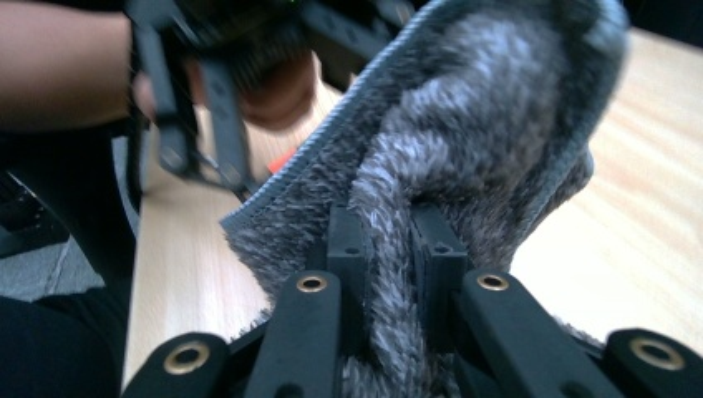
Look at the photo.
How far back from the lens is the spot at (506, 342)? approximately 53 millimetres
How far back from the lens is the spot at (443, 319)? approximately 76 millimetres
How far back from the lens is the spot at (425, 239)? approximately 76 millimetres
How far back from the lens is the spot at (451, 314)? approximately 73 millimetres
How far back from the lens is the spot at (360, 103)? approximately 88 millimetres
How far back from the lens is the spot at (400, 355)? approximately 74 millimetres
